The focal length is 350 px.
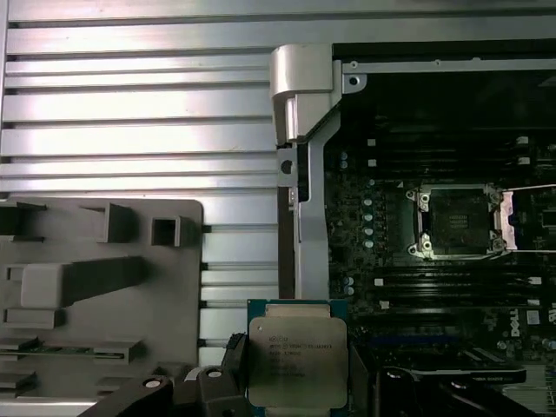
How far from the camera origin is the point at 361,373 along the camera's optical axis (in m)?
0.124

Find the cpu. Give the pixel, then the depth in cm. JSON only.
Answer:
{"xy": [297, 360], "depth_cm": 14.8}

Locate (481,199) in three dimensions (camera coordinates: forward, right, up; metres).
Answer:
(0.342, 0.205, 0.014)

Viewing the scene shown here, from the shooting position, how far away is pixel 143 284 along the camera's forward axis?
14.20 inches

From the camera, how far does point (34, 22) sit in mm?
397

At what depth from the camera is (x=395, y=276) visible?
0.339 m

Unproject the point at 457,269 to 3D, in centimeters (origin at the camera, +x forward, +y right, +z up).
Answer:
(33.8, 17.9, -5.6)

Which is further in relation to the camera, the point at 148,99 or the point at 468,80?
the point at 148,99

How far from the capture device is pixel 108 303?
359 mm

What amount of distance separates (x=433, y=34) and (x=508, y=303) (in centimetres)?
29.4

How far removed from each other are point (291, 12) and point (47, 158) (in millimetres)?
320

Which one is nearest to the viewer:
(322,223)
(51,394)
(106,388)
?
(322,223)

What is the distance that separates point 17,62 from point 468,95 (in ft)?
1.543

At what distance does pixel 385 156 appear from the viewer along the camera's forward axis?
349 mm

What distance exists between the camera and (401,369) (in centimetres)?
11.4

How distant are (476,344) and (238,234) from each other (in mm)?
260

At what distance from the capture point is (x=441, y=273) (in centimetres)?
33.9

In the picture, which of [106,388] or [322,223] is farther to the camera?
[106,388]
